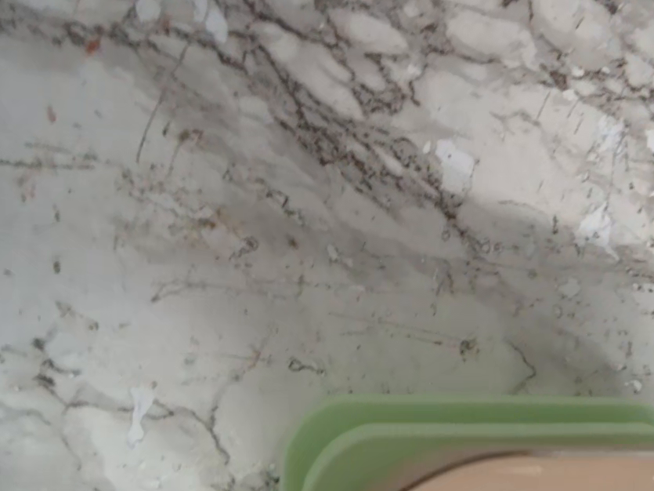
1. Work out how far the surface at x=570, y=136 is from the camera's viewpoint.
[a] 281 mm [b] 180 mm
[b]
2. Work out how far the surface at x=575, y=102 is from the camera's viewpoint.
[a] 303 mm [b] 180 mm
[b]
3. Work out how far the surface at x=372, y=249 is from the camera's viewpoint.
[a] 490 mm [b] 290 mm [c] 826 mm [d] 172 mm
[d]
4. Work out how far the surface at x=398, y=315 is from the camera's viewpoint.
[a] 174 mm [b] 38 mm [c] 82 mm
[a]
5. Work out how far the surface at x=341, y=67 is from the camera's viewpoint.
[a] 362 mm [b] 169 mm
[b]
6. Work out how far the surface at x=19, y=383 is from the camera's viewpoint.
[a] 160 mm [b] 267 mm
[a]
